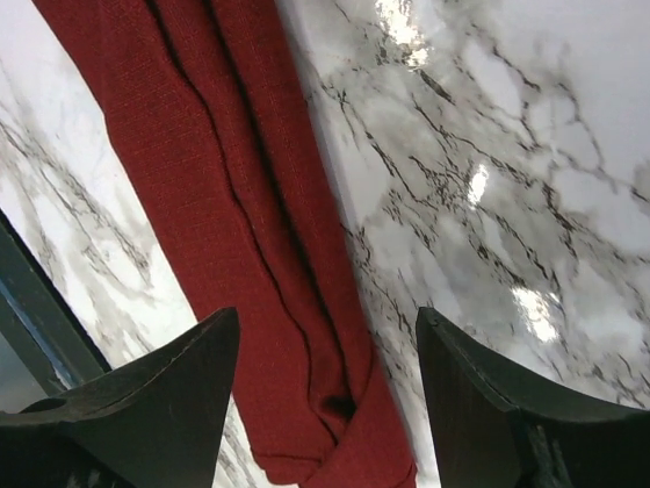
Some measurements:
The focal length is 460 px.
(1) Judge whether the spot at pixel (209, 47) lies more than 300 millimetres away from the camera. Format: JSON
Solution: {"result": false}
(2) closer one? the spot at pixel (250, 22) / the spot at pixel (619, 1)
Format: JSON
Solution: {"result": "spot at pixel (619, 1)"}
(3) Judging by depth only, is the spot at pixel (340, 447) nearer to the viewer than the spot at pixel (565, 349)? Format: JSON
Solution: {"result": false}
